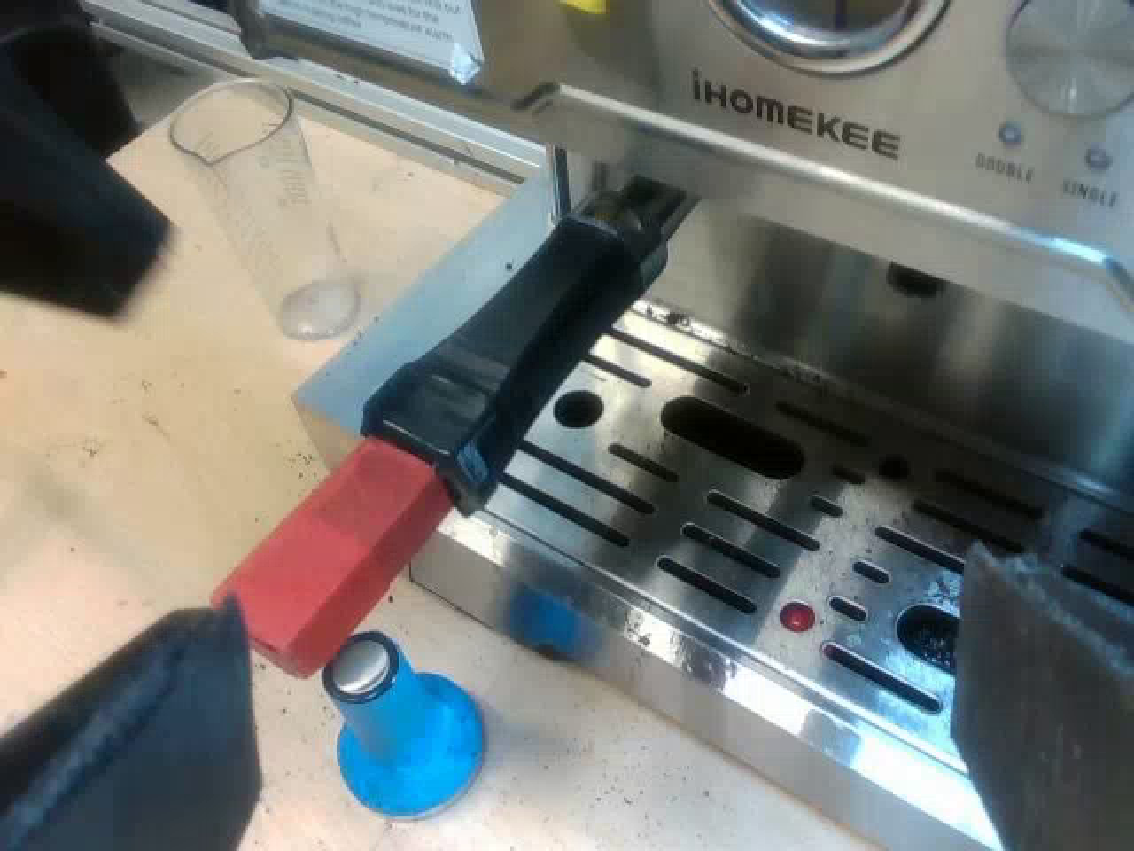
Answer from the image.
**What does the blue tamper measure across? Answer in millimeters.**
47 mm, roughly.

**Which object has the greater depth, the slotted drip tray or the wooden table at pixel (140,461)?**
The farther one is the wooden table.

